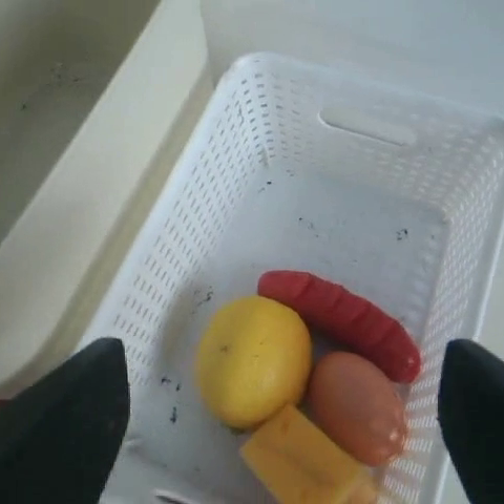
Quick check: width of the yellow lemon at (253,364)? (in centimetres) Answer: around 5.8 cm
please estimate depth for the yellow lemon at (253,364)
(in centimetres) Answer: around 23.2 cm
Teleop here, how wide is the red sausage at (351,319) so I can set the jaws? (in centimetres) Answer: around 2.5 cm
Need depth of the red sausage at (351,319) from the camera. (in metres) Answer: around 0.265 m
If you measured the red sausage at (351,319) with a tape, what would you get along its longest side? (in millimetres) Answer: around 90 mm
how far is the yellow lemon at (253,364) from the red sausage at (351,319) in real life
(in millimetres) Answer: around 60 mm
